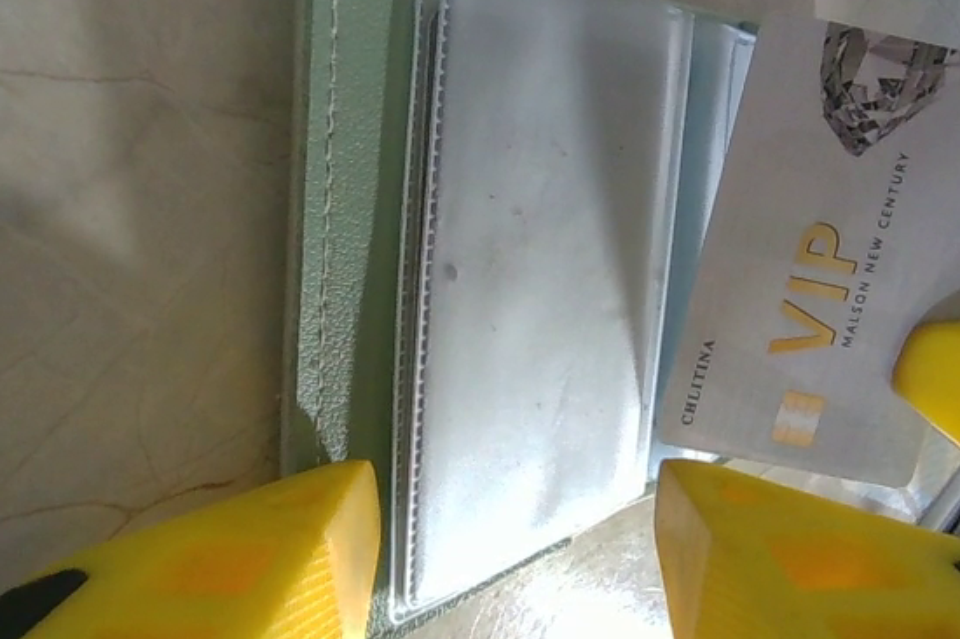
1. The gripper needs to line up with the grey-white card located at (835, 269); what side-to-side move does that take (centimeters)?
For the grey-white card located at (835, 269): 6 cm to the right.
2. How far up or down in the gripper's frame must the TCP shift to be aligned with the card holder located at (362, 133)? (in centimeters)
The gripper's vertical error to the card holder located at (362, 133), expressed in its own frame, is 5 cm up.
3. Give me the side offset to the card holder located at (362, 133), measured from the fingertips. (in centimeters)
About 2 cm to the left.
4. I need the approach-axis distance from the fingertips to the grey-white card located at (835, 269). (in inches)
2 in more.
